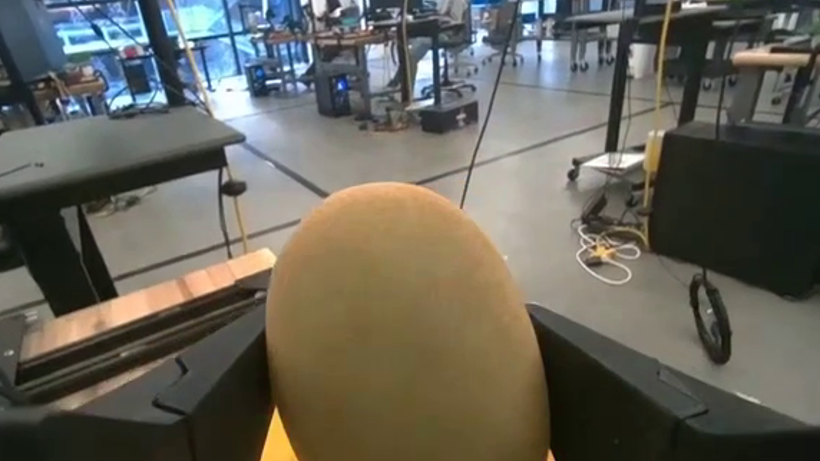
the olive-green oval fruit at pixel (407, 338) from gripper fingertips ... 0.03 meters
